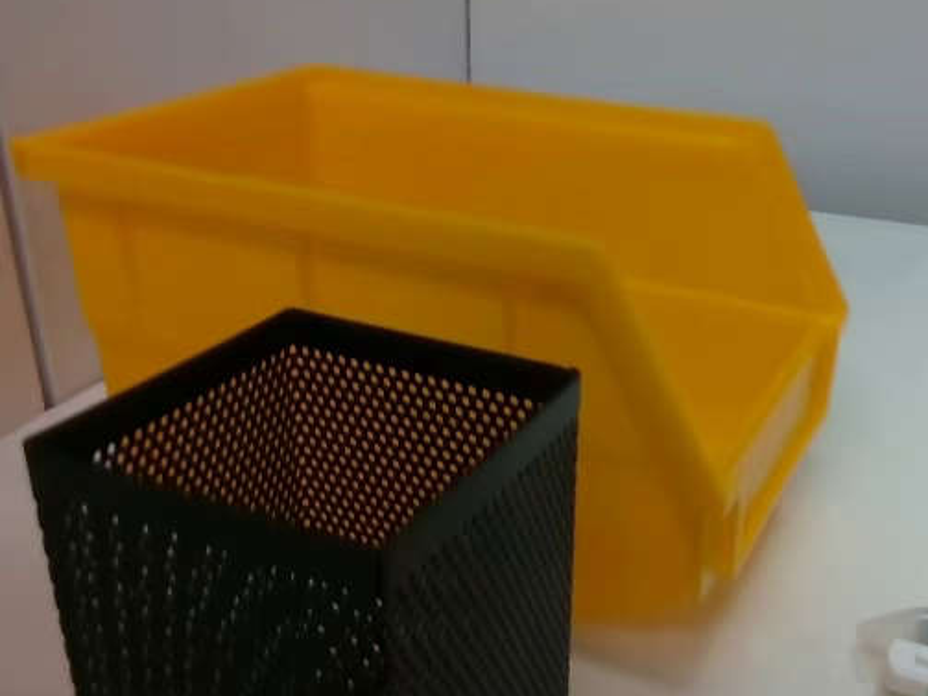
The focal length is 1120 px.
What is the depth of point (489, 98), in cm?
39.7
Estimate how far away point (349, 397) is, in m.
0.246
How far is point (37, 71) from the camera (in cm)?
39.7
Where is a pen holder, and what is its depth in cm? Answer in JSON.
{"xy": [309, 534], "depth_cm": 16.7}
